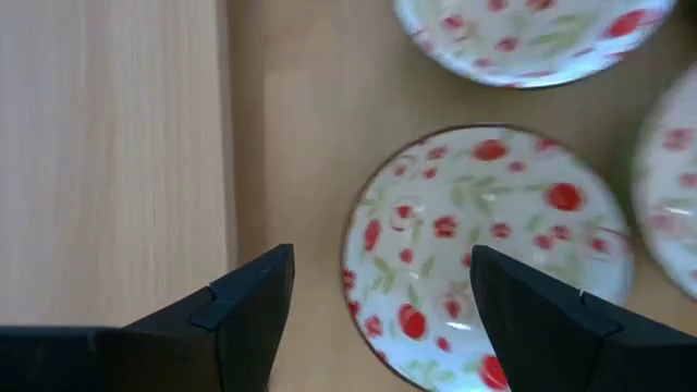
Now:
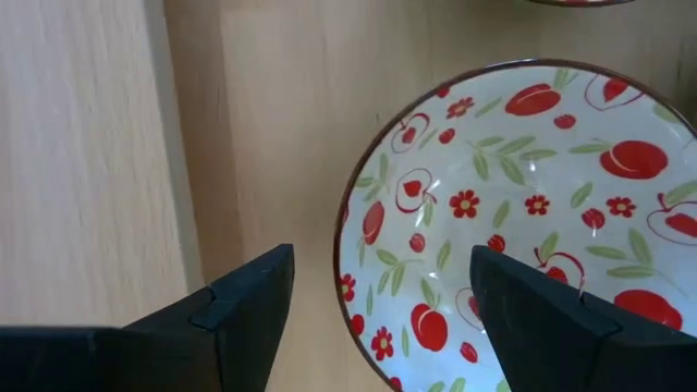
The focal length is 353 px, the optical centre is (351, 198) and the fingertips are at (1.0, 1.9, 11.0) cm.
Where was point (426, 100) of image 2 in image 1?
[412, 146]
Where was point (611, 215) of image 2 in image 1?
[555, 238]
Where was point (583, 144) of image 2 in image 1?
[528, 184]
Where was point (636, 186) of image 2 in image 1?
[568, 217]
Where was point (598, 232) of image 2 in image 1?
[547, 252]
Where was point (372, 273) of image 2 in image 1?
[369, 274]
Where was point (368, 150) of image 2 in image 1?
[370, 178]
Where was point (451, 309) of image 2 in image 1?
[430, 311]
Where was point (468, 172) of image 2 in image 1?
[447, 202]
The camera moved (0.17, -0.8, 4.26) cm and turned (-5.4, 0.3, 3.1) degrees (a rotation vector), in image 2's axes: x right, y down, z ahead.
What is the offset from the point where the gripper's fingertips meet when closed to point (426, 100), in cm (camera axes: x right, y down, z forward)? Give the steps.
In image 1: (412, 146)
Lens distortion: small, but the shift is too small to rely on once the turn is undone
Depth by eye ≈ 10.3 cm
Right of the camera = (x - centre x) · depth / focal length = (426 - 351) · 10.3 / 353 = 2.2 cm
Down from the camera = (y - centre y) · depth / focal length = (100 - 198) · 10.3 / 353 = -2.9 cm
Offset = (right, down, depth) - fingertips = (2.2, -2.9, 10.3) - (1.0, 1.9, 11.0) = (1.2, -4.8, -0.7) cm
Between the fingers? no
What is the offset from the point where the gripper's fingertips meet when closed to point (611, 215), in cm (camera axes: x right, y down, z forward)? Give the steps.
In image 1: (555, 238)
Lens distortion: small
With the camera's turn undone = (555, 238) rotated by (5.4, -0.3, -3.1) degrees = (553, 194)
Parallax in x = 553 - 611 = -58 px
Pixels from centre = 553 - 351 = 202 px
Depth = (focal length · move right - pixels from centre · move ahead) / parallax = (353 · 0.17 - 202 · 4.26) / (-58) = (60.01 - 860.52) / (-58) = -800.51 / (-58) = 13.8 cm
Right of the camera ≈ 10.3 cm
Down from the camera ≈ 0.6 cm
Offset = (right, down, depth) - fingertips = (10.3, 0.6, 13.8) - (1.0, 1.9, 11.0) = (9.3, -1.3, 2.8) cm
Between the fingers? no
